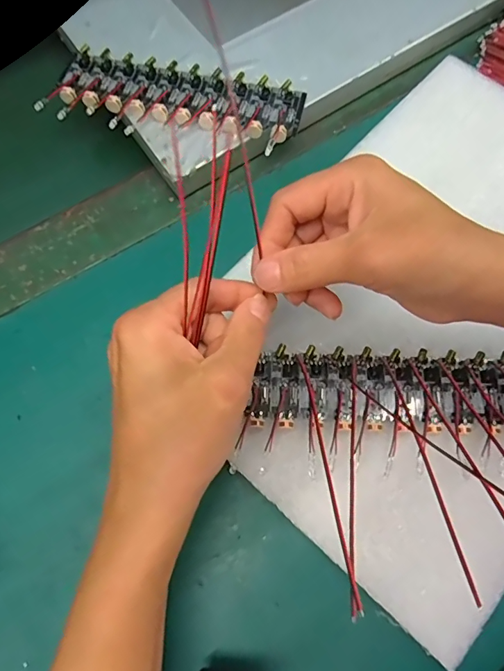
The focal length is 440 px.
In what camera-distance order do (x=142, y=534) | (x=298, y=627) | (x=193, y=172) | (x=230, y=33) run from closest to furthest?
1. (x=142, y=534)
2. (x=298, y=627)
3. (x=193, y=172)
4. (x=230, y=33)

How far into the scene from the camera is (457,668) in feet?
0.696

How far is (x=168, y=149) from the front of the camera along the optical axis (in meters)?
0.286

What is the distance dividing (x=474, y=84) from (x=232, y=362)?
11.37 inches

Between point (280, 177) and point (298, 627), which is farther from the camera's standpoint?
point (280, 177)

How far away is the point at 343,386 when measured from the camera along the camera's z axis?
0.804 ft

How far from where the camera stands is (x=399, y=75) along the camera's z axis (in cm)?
33.8

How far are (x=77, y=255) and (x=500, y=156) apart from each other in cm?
28.8

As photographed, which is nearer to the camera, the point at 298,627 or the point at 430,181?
the point at 298,627

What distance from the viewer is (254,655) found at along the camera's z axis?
222 millimetres

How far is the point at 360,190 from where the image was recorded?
7.06 inches

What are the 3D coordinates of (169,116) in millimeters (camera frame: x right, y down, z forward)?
(-54, -144, 291)

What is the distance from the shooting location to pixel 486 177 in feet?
0.961

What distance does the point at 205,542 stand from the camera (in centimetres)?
23.3

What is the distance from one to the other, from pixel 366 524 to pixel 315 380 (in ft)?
0.252

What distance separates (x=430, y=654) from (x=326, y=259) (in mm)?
193

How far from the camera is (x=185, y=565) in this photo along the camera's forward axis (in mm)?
230

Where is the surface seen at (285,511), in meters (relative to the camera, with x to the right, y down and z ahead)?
(0.017, 0.092, 0.230)

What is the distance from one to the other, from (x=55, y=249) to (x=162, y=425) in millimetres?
185

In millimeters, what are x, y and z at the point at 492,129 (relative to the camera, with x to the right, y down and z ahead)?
(163, -139, 301)

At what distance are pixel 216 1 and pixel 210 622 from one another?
0.603 meters

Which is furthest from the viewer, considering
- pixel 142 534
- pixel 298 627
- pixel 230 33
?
pixel 230 33

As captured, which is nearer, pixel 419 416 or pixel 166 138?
pixel 419 416
